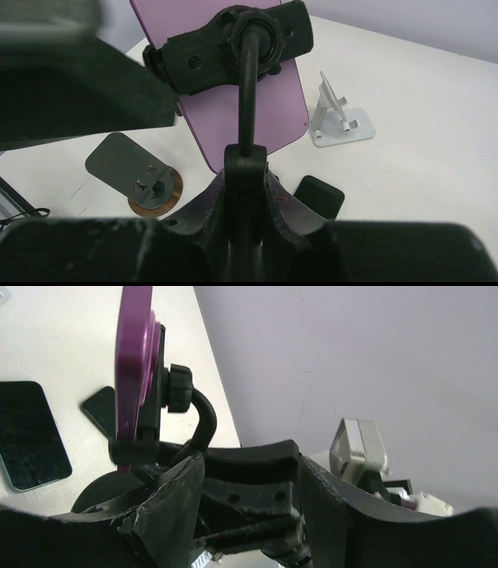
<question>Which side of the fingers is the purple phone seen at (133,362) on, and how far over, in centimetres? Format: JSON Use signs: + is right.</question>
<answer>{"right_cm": -4.4}</answer>
